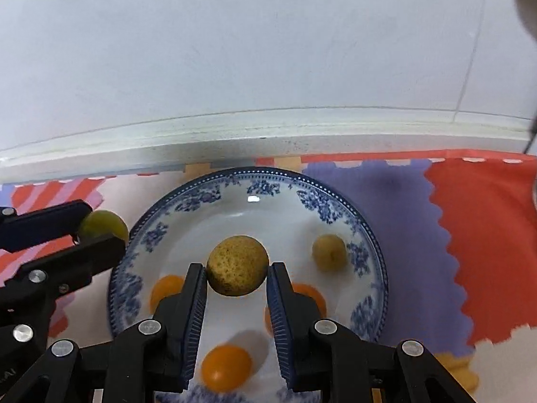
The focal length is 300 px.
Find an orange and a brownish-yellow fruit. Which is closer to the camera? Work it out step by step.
Orange: at (225, 369), depth ≈ 16.0 cm
Brownish-yellow fruit: at (236, 268), depth ≈ 11.7 cm
Depths: 11.7 < 16.0
Closer: brownish-yellow fruit
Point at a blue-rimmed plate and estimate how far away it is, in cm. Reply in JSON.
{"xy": [281, 207], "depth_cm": 25.6}
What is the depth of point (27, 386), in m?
0.047
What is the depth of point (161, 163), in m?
0.298
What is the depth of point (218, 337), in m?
0.197
